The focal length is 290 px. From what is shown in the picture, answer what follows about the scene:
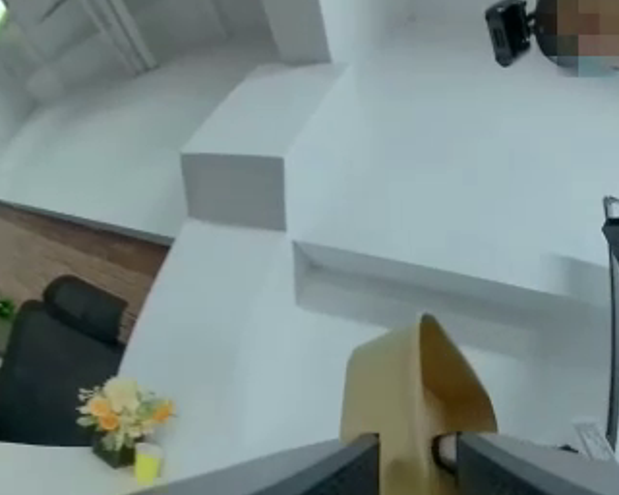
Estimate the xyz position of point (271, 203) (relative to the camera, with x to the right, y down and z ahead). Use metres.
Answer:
(-0.106, -0.121, 0.861)

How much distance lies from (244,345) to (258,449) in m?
0.321

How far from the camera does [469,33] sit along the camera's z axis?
1339mm

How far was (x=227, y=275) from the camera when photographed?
868 millimetres

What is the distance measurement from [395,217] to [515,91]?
0.852 metres

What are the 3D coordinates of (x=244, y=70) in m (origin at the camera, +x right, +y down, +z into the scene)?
(-0.424, -1.026, 1.714)

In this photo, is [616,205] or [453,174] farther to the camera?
[453,174]

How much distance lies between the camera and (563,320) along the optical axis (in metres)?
0.608

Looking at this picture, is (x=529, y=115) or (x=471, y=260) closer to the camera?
(x=471, y=260)

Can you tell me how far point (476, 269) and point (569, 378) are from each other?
425 millimetres

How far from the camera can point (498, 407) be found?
580 millimetres

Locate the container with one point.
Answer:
[403, 391]

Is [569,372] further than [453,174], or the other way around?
[453,174]

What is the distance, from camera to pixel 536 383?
565 mm

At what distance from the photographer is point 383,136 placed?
1004 millimetres

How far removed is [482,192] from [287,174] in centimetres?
56.0

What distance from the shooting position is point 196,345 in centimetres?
79.1

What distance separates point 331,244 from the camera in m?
0.828
